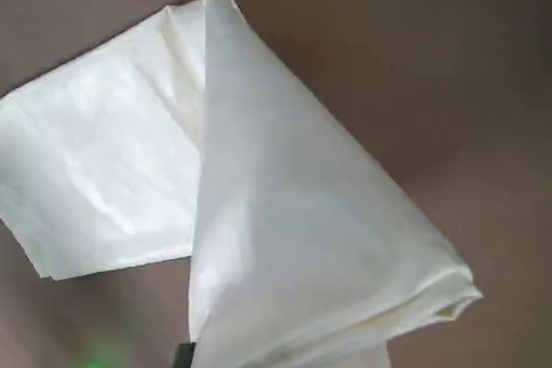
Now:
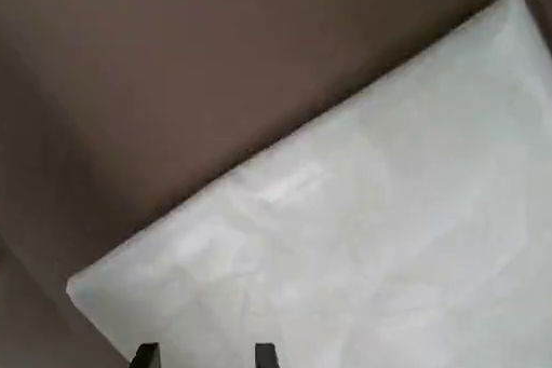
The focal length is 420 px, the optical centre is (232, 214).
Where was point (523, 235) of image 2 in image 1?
[185, 145]
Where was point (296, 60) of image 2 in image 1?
[61, 14]
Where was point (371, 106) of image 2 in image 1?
[103, 54]
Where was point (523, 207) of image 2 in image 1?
[183, 130]
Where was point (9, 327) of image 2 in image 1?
out of view
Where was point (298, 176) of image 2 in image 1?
[65, 90]
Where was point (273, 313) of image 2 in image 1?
[62, 175]
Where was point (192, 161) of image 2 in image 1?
[6, 67]
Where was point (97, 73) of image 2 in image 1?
out of view
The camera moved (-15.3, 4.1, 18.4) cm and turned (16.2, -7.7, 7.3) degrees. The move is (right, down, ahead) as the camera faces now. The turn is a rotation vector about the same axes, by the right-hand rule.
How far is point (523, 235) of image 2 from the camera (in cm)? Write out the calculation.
Match in image 1: (185, 145)
Lens distortion: small
With the camera's turn undone = (185, 145) rotated by (-16.2, 7.7, -7.3) degrees = (241, 267)
Shift in x = 241 − 523 = -282 px
Pixels from centre = 241 − 232 = 9 px
Depth = (focal length × move right − pixels from centre × move ahead) ÷ shift = (420 × (-15.3) − 9 × 18.4) ÷ (-282) = (-6426 − 165.6) ÷ (-282) = -6591.6 ÷ (-282) = 23.4 cm
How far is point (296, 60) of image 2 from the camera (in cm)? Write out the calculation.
Match in image 1: (61, 14)
Lens distortion: small
With the camera's turn undone = (61, 14) rotated by (-16.2, 7.7, -7.3) degrees = (120, 167)
Shift in x = 120 − 296 = -176 px
Pixels from centre = 120 − 232 = -112 px
Depth = (focal length × move right − pixels from centre × move ahead) ÷ shift = (420 × (-15.3) − (-112) × 18.4) ÷ (-176) = (-6426 − (-2060.8)) ÷ (-176) = -4365.2 ÷ (-176) = 24.8 cm
